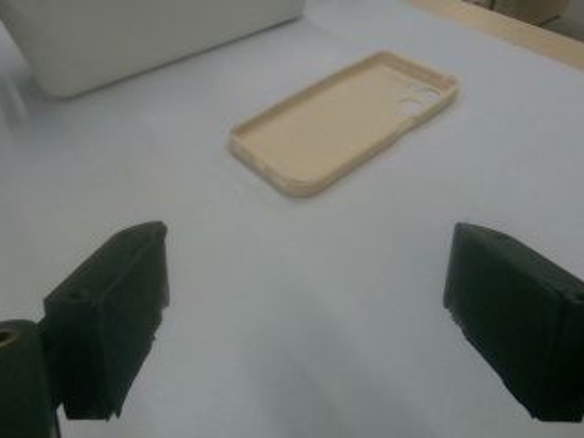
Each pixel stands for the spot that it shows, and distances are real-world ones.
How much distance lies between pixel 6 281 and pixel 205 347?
0.392ft

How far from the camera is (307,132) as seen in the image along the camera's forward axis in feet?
0.929

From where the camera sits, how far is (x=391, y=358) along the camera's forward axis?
0.178 m

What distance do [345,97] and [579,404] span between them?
0.270 m

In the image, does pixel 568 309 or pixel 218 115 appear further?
pixel 218 115

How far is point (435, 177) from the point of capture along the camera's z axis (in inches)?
9.92

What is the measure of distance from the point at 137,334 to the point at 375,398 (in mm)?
123

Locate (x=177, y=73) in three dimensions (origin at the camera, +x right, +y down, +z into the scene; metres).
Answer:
(-0.100, -0.126, 0.340)

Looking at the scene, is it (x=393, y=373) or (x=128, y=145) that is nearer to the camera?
(x=393, y=373)

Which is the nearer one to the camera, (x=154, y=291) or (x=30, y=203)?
(x=154, y=291)

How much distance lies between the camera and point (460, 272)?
93mm

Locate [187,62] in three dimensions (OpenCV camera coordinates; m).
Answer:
(-0.095, -0.140, 0.352)

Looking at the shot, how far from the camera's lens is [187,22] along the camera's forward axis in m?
0.333

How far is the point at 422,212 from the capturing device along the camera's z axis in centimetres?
23.4

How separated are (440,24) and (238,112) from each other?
0.758 feet

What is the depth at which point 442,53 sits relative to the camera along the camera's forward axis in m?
0.353

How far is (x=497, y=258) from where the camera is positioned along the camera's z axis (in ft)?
0.269
